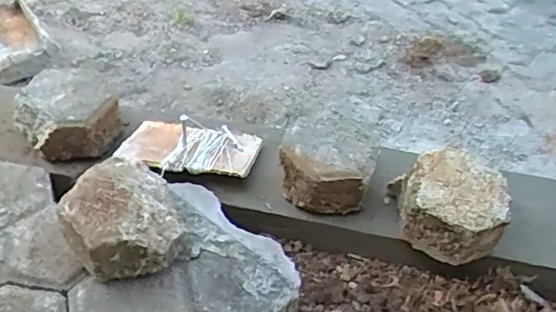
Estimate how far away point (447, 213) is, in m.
0.539
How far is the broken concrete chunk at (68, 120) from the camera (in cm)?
63.5
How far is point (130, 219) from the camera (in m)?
0.481
